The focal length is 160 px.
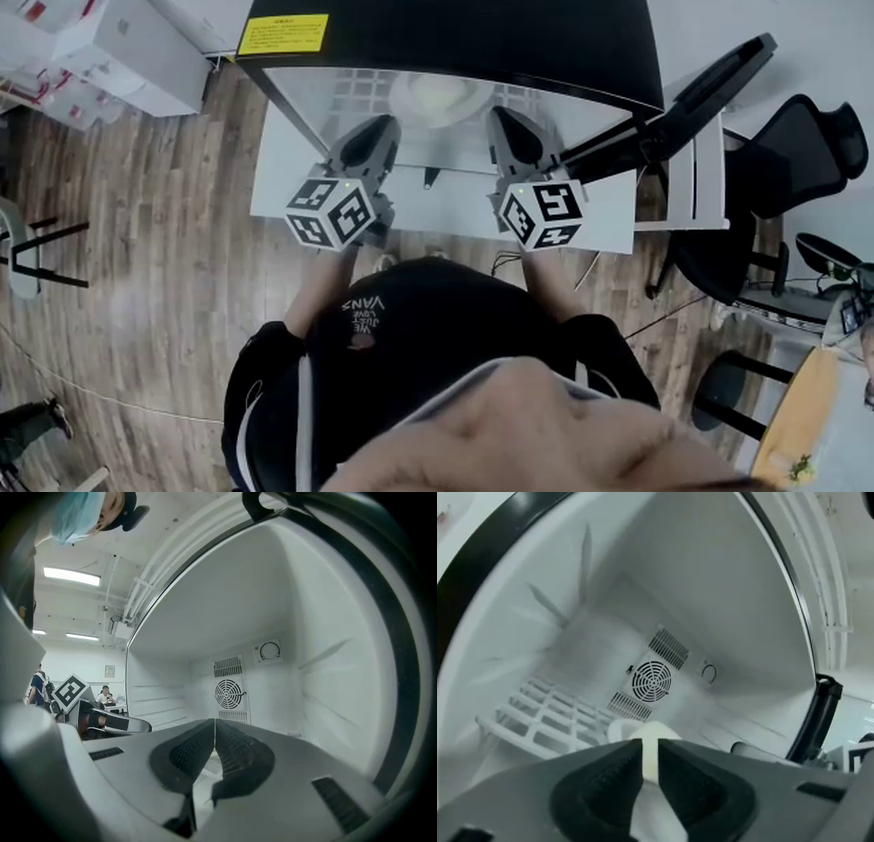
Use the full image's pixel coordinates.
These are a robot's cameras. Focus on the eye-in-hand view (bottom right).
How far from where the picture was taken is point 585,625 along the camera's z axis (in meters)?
0.233

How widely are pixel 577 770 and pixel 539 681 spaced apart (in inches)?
7.11

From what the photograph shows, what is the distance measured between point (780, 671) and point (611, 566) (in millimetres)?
321

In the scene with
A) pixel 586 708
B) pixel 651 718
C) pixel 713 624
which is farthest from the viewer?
pixel 651 718

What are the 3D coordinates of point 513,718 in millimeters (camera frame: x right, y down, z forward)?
(-107, 40, 93)

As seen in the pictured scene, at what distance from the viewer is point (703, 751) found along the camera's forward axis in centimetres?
8.4

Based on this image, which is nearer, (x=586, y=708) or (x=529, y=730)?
(x=529, y=730)

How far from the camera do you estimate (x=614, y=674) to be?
0.886 ft

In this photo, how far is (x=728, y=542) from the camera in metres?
0.117

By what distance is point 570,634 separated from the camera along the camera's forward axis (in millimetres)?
223

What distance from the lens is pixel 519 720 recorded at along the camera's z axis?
9.7 cm

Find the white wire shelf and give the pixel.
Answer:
[546, 714]

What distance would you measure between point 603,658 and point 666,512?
218 millimetres

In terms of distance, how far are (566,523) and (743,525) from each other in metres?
0.134

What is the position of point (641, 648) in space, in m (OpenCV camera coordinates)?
(-0.025, -0.033, 0.283)

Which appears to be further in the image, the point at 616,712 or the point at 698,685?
the point at 698,685

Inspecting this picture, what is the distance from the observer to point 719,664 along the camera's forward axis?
0.370m

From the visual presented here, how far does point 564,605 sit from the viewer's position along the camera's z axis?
0.407ft
